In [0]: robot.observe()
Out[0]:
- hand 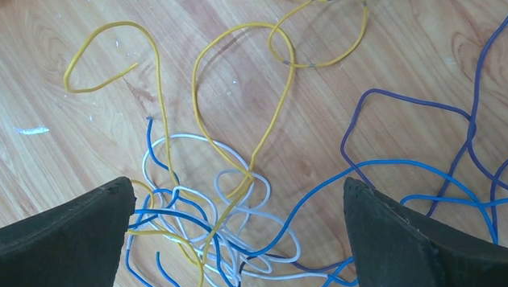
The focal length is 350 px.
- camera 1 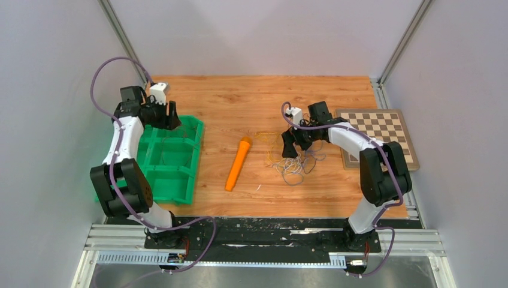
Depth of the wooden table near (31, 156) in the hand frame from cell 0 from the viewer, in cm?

25.4 cm

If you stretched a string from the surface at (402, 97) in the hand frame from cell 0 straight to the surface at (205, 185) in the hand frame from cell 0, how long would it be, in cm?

12.3 cm

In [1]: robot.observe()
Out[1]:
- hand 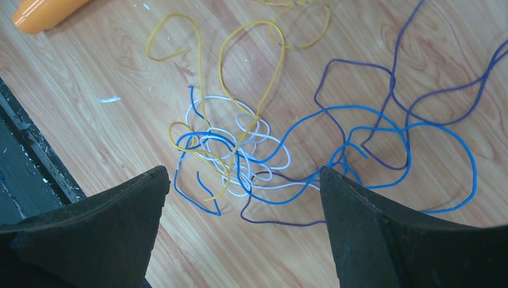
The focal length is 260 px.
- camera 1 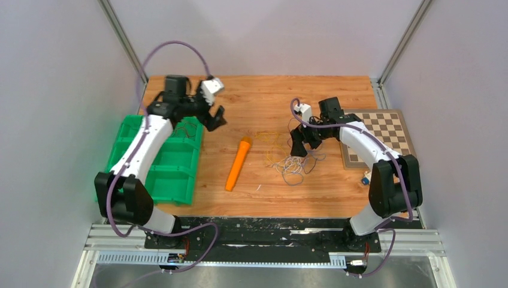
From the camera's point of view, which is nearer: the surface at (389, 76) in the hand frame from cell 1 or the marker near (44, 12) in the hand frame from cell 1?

the surface at (389, 76) in the hand frame from cell 1

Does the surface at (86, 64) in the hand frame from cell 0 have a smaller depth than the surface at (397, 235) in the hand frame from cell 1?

nope

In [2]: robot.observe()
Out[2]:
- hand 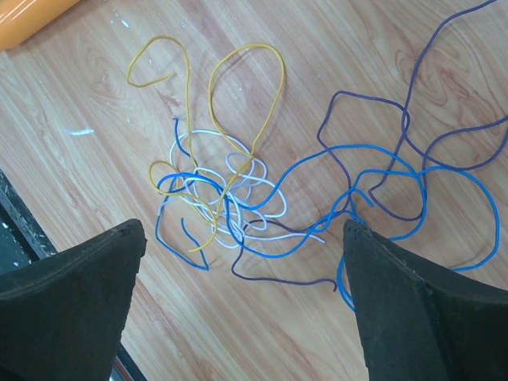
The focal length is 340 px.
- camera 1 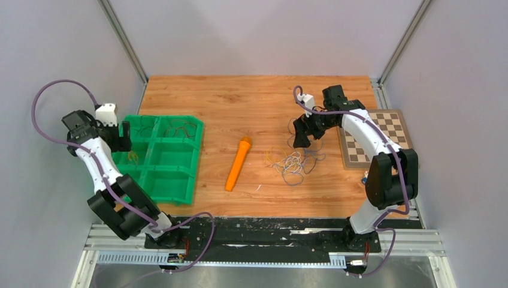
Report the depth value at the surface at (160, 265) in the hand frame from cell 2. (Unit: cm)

31.6 cm

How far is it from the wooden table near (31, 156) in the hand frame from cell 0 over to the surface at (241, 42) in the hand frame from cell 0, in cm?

18.3 cm

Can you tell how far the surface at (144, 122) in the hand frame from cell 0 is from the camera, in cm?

22.1 cm

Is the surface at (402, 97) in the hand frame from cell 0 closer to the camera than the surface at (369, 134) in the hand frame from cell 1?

yep

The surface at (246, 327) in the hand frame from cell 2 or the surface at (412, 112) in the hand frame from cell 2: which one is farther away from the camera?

the surface at (246, 327) in the hand frame from cell 2

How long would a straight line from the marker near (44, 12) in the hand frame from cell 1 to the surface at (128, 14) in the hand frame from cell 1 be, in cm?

8.2 cm

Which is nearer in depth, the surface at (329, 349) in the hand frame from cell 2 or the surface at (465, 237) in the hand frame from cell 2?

the surface at (465, 237) in the hand frame from cell 2

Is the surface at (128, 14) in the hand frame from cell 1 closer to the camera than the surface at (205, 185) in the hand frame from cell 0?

nope

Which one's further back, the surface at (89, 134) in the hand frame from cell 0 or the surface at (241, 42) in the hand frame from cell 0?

the surface at (89, 134) in the hand frame from cell 0

